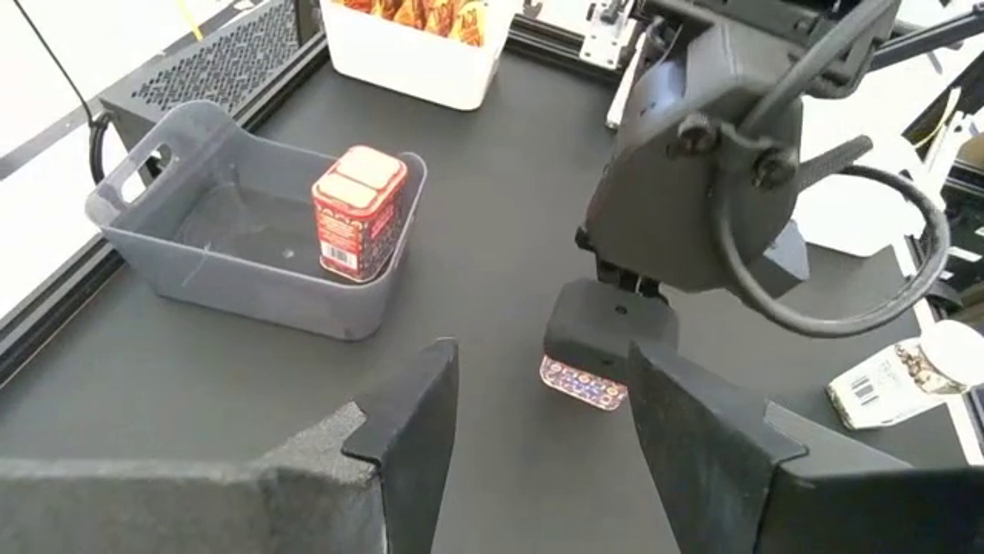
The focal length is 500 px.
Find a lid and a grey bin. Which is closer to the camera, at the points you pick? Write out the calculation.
Lid: pixel (950, 343), depth ≈ 34.6 cm
Grey bin: pixel (212, 236), depth ≈ 40.6 cm
Compare the depths: 34.6 < 40.6
Answer: lid
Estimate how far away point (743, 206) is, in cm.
15.8
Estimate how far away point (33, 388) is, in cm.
31.2
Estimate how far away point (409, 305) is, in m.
0.404
